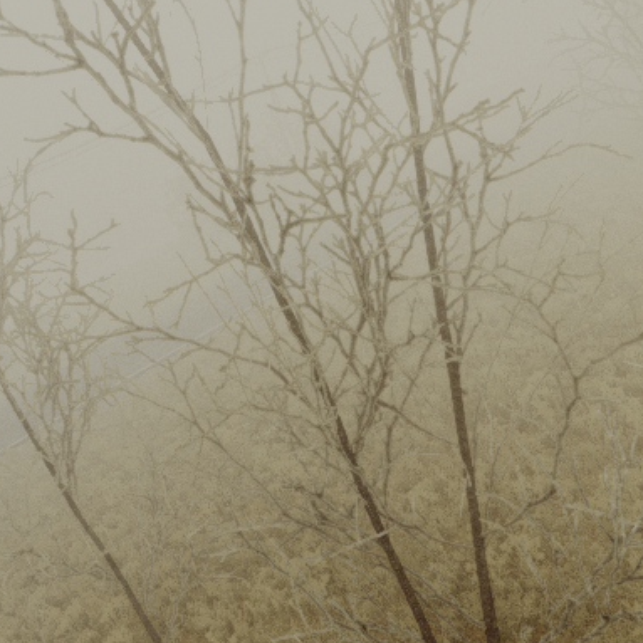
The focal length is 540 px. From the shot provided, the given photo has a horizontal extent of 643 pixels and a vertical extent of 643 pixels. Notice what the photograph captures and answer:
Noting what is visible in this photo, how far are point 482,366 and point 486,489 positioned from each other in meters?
3.67

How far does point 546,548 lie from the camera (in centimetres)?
883

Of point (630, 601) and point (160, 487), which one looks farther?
point (160, 487)

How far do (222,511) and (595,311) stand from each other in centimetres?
999

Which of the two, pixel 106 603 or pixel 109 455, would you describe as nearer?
pixel 106 603

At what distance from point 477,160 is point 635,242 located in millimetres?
18238

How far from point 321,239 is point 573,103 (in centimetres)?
2117

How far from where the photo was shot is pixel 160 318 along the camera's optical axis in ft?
91.3

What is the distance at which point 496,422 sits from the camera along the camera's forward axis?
11453 mm

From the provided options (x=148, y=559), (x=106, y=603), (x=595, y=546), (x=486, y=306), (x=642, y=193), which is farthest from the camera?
(x=642, y=193)

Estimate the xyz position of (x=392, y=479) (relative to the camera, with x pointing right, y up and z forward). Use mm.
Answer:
(1215, -2847, 10832)

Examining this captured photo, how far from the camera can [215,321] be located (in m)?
23.7

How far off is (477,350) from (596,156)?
15198 mm

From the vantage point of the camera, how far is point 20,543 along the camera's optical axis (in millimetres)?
13492

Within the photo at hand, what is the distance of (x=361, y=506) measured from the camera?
35.7 ft

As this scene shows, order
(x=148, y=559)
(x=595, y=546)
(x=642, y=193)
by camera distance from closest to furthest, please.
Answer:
(x=595, y=546)
(x=148, y=559)
(x=642, y=193)

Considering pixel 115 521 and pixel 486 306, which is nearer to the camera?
pixel 115 521

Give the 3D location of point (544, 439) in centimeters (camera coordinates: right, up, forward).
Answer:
(390, -200, 1074)

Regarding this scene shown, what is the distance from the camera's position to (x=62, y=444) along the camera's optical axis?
762 centimetres

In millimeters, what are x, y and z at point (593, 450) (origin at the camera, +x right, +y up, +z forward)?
(4276, -1972, 9774)

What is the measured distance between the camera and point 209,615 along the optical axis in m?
9.58

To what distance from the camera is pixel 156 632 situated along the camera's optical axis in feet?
32.2

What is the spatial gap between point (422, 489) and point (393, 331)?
6482 millimetres
